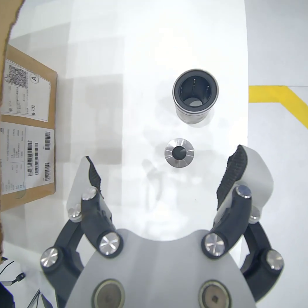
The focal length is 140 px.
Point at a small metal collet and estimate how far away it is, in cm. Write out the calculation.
Pixel: (180, 152)
Endpoints: (164, 153), (194, 153)
Apparent span = 194 - 164 = 30 px
Real span ≈ 3.7 cm
Distance = focal length * real span / apparent span = 140 * 3.7 / 30 = 17.3 cm
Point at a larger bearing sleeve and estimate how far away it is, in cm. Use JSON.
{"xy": [194, 96], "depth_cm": 21.3}
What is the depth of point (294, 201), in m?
0.721
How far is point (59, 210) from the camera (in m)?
0.260
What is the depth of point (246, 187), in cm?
7.5
